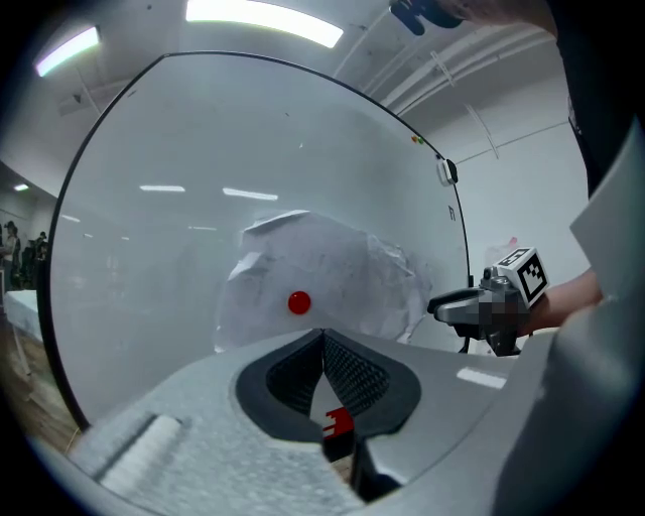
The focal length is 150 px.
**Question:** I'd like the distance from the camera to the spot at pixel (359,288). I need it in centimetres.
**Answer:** 24 centimetres

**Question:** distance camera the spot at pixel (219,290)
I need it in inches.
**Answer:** 6 inches

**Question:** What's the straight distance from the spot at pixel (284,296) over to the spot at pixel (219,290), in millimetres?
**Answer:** 83 millimetres

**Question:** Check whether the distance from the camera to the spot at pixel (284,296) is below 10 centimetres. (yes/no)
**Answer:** No

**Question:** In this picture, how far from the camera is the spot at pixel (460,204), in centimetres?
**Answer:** 57 centimetres

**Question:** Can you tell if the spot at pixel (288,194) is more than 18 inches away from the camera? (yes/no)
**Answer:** No

